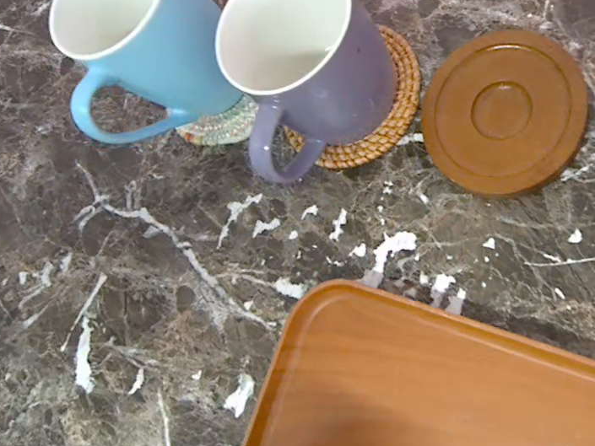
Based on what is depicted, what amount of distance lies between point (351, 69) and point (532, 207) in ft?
0.439

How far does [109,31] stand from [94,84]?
62 mm

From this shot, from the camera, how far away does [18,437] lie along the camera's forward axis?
1.568 ft

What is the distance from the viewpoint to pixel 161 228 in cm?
46.6

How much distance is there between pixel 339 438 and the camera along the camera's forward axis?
13.83 inches

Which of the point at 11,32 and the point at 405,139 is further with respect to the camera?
the point at 11,32

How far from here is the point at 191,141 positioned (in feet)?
1.556

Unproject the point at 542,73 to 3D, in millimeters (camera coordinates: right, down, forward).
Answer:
(154, -89, 331)

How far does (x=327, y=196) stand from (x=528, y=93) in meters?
0.151

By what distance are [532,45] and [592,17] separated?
0.153ft

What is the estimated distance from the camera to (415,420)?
1.081ft

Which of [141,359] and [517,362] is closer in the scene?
[517,362]

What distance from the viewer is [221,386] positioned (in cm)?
40.6

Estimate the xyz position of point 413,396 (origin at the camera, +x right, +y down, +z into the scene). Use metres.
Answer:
(0.069, 0.095, 0.334)

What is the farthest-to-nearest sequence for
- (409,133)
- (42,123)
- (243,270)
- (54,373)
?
(42,123) > (54,373) > (243,270) > (409,133)

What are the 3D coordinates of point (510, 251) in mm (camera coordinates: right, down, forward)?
(128, 17, 326)

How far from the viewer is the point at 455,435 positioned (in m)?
0.316

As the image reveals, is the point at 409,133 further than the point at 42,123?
No

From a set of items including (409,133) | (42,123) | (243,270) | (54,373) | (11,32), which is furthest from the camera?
(11,32)

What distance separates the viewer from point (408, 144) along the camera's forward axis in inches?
14.96

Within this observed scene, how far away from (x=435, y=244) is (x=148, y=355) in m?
0.211

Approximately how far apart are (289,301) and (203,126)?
0.488 feet

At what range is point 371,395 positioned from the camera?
34.7 centimetres
